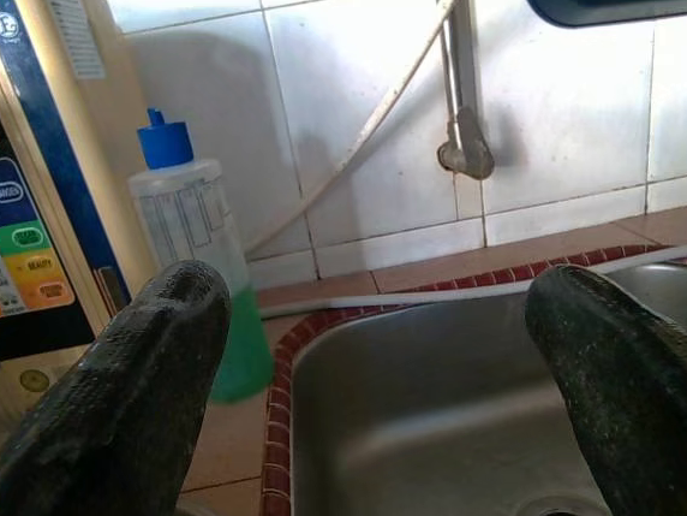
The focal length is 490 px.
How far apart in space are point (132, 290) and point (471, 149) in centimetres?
30.2

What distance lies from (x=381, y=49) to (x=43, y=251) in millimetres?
336

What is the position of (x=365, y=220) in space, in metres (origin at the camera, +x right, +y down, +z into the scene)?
(0.024, -0.040, 0.514)

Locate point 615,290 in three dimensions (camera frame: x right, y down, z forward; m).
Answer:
(0.047, 0.006, 0.082)

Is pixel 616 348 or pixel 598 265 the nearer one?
pixel 616 348

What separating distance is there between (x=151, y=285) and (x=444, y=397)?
452 millimetres

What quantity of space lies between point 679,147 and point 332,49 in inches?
15.68

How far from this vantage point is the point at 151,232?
0.997 ft

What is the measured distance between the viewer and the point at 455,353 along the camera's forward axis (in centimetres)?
47.4

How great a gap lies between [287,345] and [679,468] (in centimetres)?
37.5

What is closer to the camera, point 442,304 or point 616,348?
point 616,348

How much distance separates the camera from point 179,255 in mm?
307

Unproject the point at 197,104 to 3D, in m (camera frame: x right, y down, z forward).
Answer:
(-0.139, -0.147, 0.459)

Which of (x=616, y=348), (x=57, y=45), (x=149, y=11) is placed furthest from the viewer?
(x=149, y=11)

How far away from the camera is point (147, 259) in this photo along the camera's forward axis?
0.315 metres

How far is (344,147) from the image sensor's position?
0.484 m

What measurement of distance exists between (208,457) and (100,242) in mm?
153

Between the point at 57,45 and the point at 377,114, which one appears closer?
the point at 57,45

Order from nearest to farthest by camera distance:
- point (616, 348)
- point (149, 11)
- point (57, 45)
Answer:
point (616, 348) → point (57, 45) → point (149, 11)

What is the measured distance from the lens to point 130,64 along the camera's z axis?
0.385 meters

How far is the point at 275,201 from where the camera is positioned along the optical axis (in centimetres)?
49.6

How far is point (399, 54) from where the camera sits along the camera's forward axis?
46.1cm

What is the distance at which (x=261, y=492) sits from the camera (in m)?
0.274
